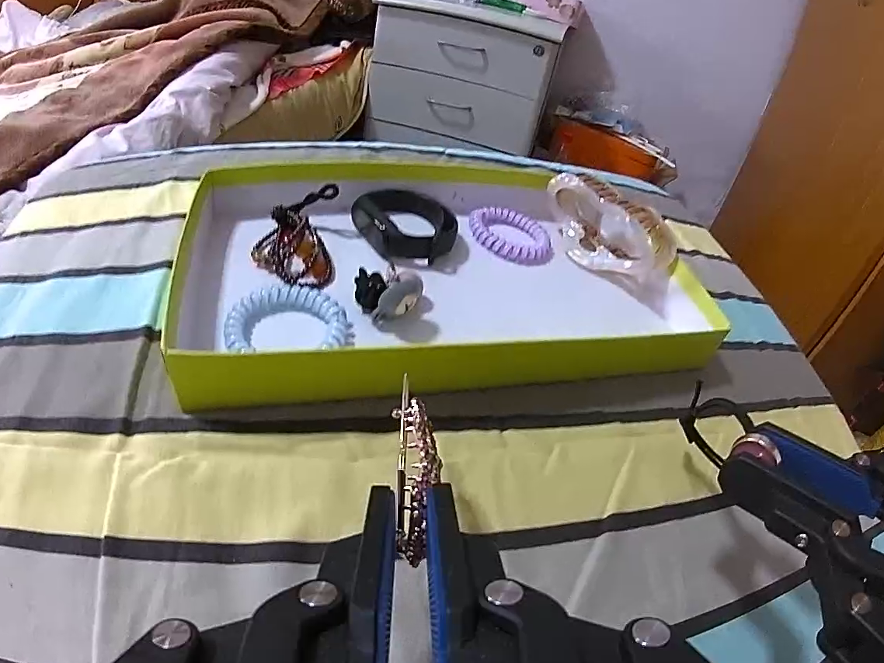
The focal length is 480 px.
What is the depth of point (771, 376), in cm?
25.0
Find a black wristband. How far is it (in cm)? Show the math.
Pixel: (374, 207)
Edges: (352, 221), (457, 228)
Span in the image = √((457 - 352)² + (228 - 221)²) = 105 px
Physical span ≈ 5.9 cm
Depth = focal length × physical span / span in the image = 480 × 5.9 / 105 = 27.0 cm
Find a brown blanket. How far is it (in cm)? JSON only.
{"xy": [110, 60], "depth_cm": 70.4}
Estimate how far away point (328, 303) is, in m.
0.21
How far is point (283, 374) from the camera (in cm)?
17.0
